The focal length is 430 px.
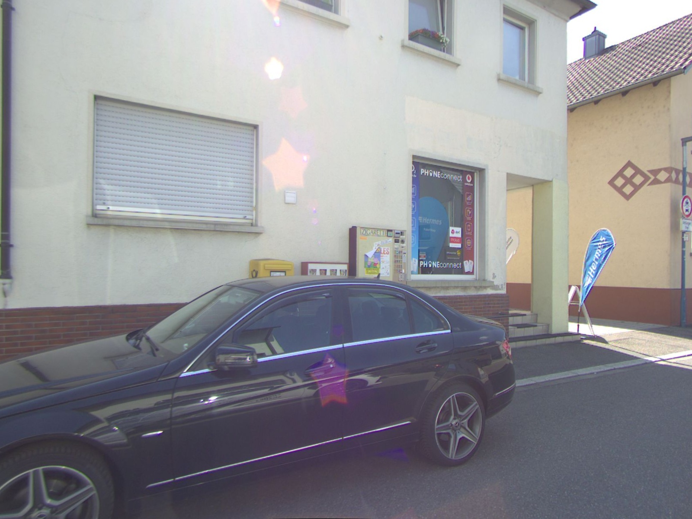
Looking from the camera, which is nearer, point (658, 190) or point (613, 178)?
point (658, 190)

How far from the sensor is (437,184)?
40.1 ft

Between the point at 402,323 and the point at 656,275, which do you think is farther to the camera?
the point at 656,275

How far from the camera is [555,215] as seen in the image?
371 inches

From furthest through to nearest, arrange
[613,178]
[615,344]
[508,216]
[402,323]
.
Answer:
[508,216], [613,178], [615,344], [402,323]

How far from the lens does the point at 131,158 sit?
16.3 feet

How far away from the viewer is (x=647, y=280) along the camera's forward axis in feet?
40.4

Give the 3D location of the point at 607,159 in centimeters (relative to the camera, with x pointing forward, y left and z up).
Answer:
(1317, -777, 286)

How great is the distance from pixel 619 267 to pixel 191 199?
491 inches

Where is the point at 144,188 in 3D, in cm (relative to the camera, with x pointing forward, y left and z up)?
(508, 247, 83)

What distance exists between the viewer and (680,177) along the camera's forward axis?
41.5 ft

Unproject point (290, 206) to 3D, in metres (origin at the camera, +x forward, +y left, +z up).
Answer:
(6.02, 0.80, 0.73)

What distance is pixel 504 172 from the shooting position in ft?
28.8

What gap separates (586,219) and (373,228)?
10.1 meters

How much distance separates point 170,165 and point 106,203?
0.87 meters

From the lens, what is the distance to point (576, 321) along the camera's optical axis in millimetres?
11718

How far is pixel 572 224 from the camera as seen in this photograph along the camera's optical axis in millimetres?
13961

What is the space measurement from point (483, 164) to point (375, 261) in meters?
3.28

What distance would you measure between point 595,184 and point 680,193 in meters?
2.11

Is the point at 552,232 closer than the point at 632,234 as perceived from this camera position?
Yes

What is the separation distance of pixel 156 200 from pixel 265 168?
1.50 metres

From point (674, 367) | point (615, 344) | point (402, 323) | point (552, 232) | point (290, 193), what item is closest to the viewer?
point (402, 323)

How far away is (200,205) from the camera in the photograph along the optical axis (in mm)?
5434
